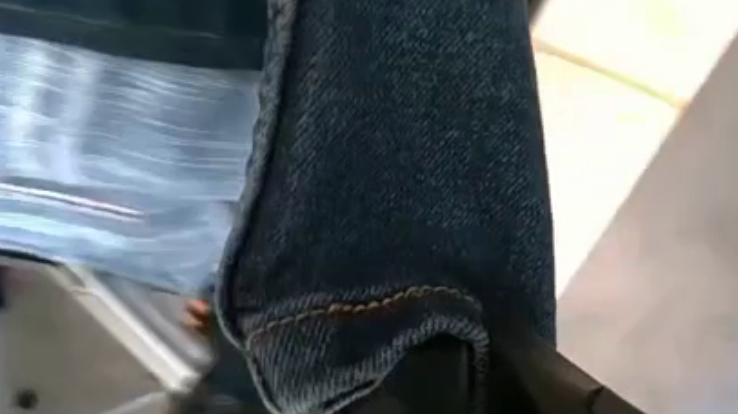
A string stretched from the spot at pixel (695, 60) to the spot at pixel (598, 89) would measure 5.6 cm.
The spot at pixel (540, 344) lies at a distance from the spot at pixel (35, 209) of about 24.3 cm.
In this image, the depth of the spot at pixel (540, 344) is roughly 8.5 cm.
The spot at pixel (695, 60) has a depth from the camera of 30.6 cm.
